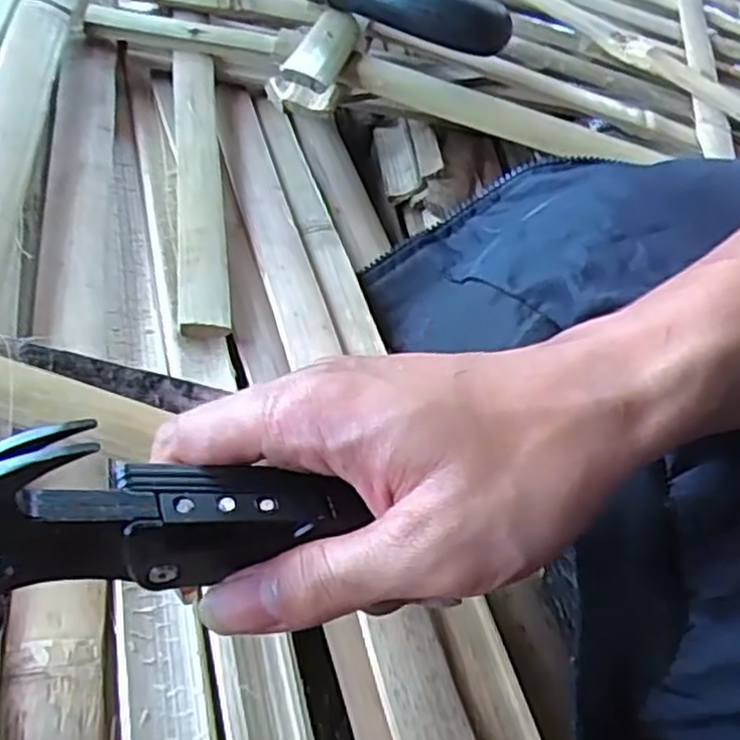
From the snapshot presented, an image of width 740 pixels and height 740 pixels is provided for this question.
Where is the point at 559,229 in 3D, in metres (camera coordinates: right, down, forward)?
(0.084, -0.062, 0.345)

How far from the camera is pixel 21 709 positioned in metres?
0.222

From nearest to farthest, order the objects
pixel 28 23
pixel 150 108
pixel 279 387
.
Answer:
pixel 279 387 < pixel 28 23 < pixel 150 108

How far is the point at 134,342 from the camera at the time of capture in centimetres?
33.9

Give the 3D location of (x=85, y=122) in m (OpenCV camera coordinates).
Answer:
(-0.149, -0.130, 0.409)

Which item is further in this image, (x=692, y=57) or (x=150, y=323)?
(x=692, y=57)

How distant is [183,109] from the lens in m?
0.434

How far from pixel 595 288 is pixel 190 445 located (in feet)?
0.601

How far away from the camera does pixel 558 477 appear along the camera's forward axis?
0.639 ft

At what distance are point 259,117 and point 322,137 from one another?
1.65 inches

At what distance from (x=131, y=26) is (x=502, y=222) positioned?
25.6 centimetres

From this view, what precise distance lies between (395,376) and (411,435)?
19 millimetres

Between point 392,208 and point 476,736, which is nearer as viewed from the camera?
point 476,736

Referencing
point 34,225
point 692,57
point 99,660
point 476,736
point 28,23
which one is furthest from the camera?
point 692,57

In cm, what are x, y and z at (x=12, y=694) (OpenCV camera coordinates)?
(-10.3, 9.3, 22.5)

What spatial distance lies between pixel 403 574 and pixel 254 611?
0.040 meters

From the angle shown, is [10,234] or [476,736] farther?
[10,234]

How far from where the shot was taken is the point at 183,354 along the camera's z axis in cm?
34.0

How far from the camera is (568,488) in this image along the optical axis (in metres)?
0.195

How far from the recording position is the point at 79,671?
232 mm

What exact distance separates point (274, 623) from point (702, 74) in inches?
19.74

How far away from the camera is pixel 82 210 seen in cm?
36.5

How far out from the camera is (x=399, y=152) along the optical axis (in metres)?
0.531
